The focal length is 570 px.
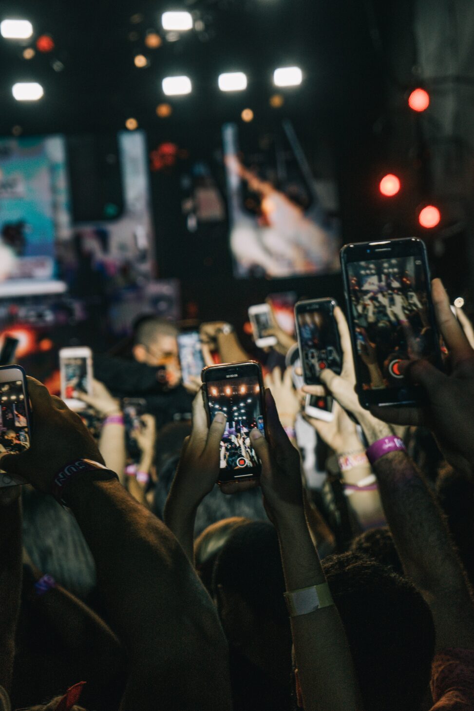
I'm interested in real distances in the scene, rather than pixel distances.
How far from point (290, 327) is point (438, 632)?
24.5 feet

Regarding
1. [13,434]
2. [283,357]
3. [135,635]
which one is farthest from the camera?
[283,357]

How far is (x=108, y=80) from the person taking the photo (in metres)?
7.94

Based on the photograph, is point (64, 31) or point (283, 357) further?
point (64, 31)

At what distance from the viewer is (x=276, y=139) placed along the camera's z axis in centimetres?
866

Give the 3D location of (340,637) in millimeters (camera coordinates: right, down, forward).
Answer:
(195, 530, 1064)

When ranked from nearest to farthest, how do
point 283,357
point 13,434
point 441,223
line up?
point 13,434 < point 283,357 < point 441,223

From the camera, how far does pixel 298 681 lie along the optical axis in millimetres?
1111

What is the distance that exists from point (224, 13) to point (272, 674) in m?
8.46

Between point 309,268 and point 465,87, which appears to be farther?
point 309,268

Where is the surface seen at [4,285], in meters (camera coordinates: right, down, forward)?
(-3.52, -1.06, 8.59)

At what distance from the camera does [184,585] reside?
105 cm

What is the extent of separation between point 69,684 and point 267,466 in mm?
1049

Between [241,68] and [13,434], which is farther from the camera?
[241,68]

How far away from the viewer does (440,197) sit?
22.0 feet

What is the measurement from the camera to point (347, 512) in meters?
2.40

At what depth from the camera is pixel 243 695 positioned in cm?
141

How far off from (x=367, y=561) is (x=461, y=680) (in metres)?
0.31

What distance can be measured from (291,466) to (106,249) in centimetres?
799

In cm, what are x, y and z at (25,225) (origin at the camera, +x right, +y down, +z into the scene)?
(-321, -197, 859)

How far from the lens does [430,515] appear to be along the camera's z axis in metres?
1.52

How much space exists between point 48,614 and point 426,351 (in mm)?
1349

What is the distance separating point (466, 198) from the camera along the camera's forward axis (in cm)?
584
